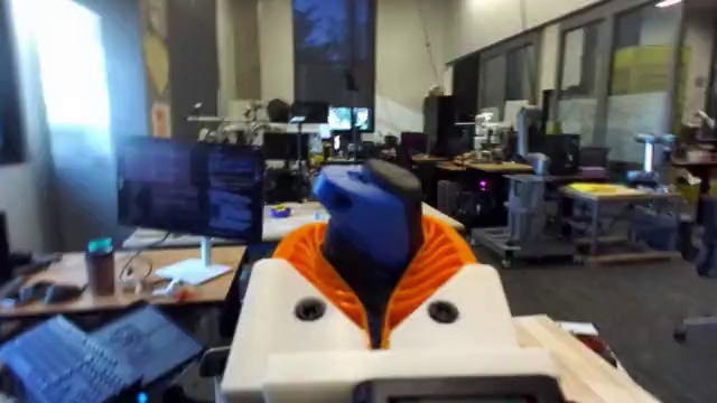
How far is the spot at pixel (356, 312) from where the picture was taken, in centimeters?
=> 13.5 cm
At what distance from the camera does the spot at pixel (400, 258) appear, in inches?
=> 6.1 in
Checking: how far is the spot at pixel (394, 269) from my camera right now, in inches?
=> 6.1 in
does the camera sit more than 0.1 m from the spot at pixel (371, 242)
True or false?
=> true
